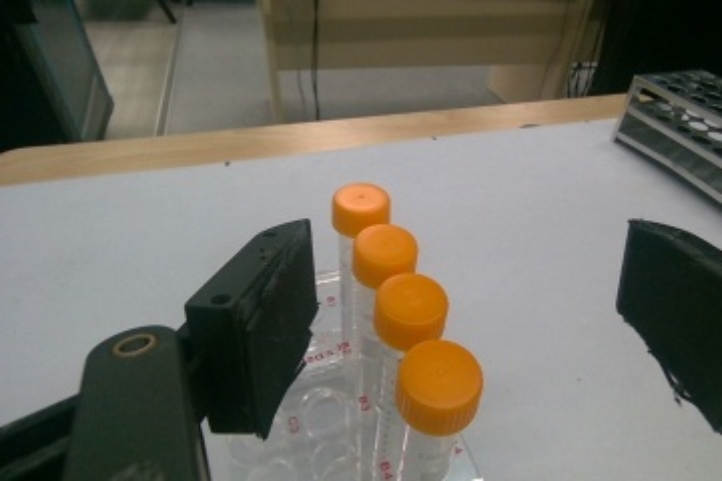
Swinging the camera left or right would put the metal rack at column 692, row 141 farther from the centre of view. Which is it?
Left

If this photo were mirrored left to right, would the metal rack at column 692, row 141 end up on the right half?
No

